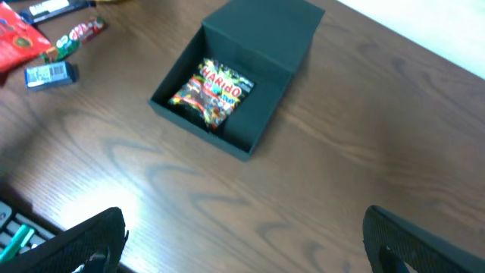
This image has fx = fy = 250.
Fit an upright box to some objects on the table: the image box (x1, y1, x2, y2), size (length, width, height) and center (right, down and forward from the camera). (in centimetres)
red green candy wrapper: [41, 17, 107, 64], [14.1, 3.6, 2.0], [-34.1, -19.5, 49.4] cm
red green candy wrapper: [169, 58, 254, 129], [13.4, 11.6, 3.7], [-5.8, -8.6, 49.2] cm

